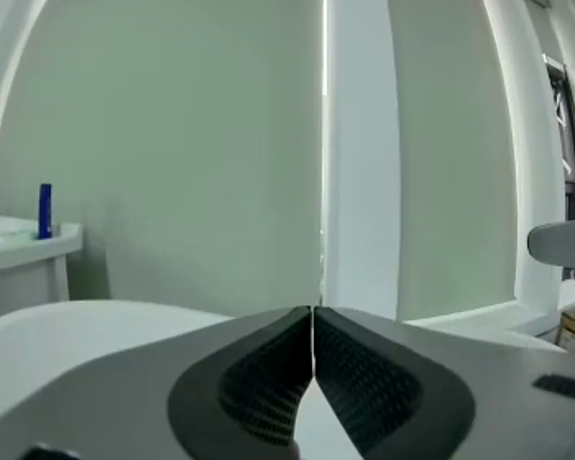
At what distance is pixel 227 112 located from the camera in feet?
2.73

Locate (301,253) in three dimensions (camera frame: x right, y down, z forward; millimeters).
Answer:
(49, 87, 902)

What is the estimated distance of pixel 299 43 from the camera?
0.82m

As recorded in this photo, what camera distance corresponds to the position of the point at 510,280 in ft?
3.24

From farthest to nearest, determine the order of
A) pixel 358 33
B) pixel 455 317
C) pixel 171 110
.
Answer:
1. pixel 455 317
2. pixel 171 110
3. pixel 358 33

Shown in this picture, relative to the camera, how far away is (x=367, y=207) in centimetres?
74.0

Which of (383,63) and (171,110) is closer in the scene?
(383,63)

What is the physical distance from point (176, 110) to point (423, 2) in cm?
130.0

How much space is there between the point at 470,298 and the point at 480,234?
301mm

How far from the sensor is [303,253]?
903mm

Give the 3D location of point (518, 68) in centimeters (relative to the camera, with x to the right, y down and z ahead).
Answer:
(117.4, -77.7, 77.9)

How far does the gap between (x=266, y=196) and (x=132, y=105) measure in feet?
2.09

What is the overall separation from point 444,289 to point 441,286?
2.6 centimetres

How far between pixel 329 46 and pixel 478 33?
93.3 cm

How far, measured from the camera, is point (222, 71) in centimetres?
81.6

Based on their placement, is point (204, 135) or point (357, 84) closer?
point (357, 84)

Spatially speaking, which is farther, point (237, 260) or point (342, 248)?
point (237, 260)

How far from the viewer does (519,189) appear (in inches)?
36.32

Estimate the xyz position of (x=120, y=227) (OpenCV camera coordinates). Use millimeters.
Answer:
(-615, 9, 843)

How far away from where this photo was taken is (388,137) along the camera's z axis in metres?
0.73

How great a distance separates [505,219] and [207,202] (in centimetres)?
132.9

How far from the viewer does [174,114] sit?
81.9cm

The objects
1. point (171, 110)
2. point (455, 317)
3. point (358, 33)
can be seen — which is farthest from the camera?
point (455, 317)
